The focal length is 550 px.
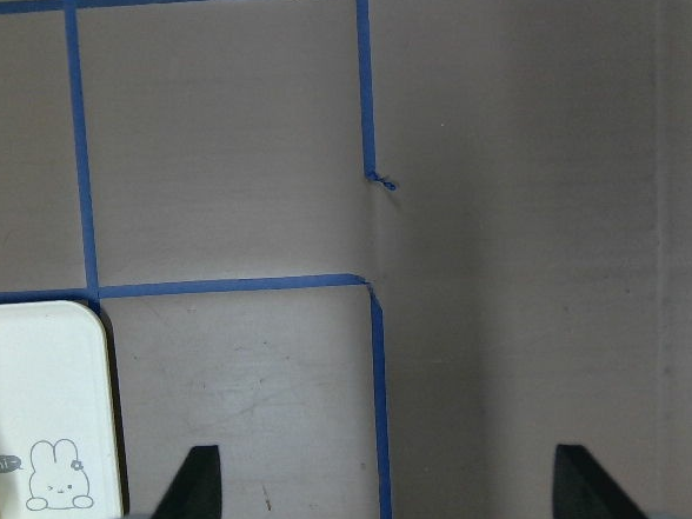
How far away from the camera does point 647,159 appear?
1.481 feet

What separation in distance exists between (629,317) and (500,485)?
0.597 ft

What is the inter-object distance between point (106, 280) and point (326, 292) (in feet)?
0.616

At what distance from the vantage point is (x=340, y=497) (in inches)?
18.77

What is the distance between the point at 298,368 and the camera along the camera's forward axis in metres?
0.469

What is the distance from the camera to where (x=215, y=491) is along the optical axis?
0.462 feet

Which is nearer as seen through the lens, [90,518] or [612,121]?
[612,121]

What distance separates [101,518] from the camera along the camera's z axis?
479mm

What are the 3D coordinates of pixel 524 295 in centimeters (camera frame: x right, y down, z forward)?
(15.1, 3.1, 46.1)

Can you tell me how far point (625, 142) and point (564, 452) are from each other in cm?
38.6

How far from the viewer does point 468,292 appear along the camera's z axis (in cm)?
46.2

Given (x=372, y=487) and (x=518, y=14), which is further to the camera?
(x=372, y=487)

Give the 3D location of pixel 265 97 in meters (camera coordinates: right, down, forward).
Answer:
(-0.067, -0.135, 0.453)

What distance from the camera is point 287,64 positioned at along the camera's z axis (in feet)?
1.479

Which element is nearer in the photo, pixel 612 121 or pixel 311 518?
pixel 612 121

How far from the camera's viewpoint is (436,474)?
0.474 meters

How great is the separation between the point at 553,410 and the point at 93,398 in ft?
1.300

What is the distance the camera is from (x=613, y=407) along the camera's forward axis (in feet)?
1.531

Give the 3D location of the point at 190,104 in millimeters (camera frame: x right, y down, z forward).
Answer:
(-130, -129, 455)

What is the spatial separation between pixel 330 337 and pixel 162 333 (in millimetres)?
143

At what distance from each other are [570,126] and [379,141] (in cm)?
15.8
